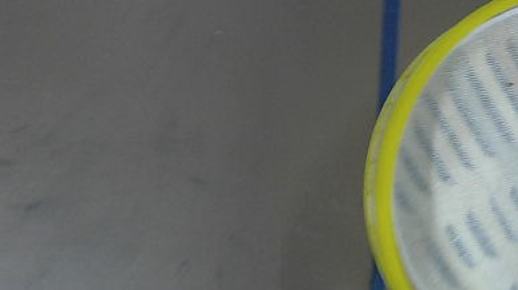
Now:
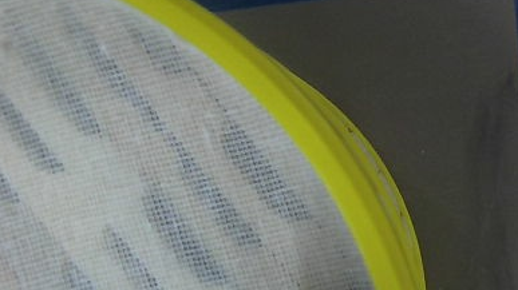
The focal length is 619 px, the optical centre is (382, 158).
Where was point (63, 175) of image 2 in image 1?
out of view
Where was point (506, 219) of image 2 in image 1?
out of view
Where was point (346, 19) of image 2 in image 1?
out of view
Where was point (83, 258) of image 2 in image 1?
out of view
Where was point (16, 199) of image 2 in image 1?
out of view
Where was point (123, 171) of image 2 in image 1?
out of view
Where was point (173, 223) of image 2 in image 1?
out of view
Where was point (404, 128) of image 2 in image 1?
out of view
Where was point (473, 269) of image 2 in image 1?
out of view
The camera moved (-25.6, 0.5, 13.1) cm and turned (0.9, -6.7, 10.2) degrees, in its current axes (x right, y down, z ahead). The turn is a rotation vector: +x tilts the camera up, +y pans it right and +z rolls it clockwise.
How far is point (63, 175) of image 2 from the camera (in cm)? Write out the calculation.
Same point in image 1: out of view, so can't triangulate
Depth ≈ 16.0 cm
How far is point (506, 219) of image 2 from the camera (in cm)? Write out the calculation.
Same point in image 1: out of view, so can't triangulate
Depth ≈ 24.2 cm
